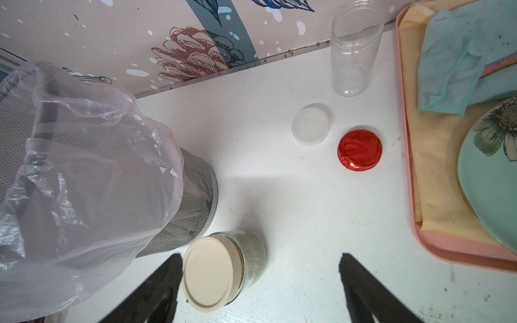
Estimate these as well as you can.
The separation between the fingertips and the red lid at [360, 150] measures 10.3 inches.
The left/right gap between the gripper fingers and the pink tray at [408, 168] measures 8.4 inches right.
Relative to the end effector, the blue cloth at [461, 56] falls on the right.
Aligning the TCP with the beige lid at [212, 271] requires a shift to the left.
The along-axis distance from the fingertips to the pink tray works out to 6.6 inches.
